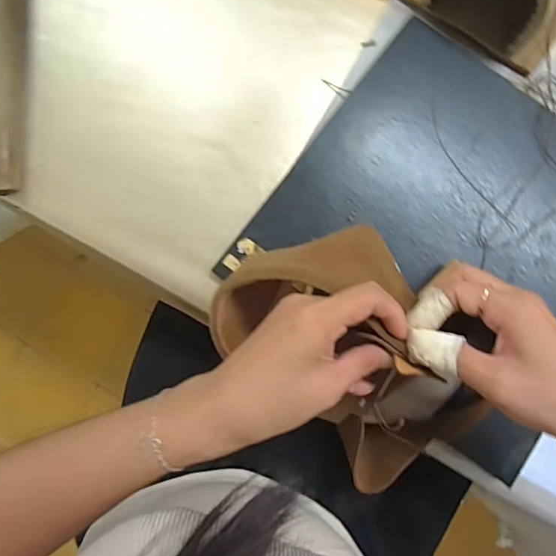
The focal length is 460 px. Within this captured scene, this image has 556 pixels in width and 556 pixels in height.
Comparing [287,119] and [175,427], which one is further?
[287,119]

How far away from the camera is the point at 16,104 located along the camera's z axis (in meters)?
0.442

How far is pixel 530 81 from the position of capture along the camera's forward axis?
40.9 cm

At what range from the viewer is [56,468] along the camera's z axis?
1.019ft

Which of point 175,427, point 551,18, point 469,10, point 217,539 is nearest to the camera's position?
point 217,539

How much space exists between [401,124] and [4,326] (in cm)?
116.1

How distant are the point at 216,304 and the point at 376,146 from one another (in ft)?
0.662

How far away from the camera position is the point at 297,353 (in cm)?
26.1

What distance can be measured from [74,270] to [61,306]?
0.317 ft

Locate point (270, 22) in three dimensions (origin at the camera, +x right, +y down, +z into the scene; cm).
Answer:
(-0.7, -26.2, 44.4)

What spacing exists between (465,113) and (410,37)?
3.69 inches

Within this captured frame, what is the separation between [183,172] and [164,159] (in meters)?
0.022

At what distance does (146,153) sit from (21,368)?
1018 mm

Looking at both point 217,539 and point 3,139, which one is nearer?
point 217,539

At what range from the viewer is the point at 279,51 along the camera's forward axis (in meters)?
0.441

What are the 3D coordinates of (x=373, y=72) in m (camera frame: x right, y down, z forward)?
(0.091, -0.197, 0.412)

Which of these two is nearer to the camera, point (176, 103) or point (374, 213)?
point (374, 213)

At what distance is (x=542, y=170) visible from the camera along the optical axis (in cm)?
39.0

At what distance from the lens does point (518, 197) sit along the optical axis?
39.2cm

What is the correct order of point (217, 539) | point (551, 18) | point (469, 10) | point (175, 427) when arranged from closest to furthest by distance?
point (217, 539)
point (175, 427)
point (551, 18)
point (469, 10)

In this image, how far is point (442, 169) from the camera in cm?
39.8

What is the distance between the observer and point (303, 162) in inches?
16.21

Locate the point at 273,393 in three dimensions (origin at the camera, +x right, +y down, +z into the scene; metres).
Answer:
(0.000, 0.060, 0.261)
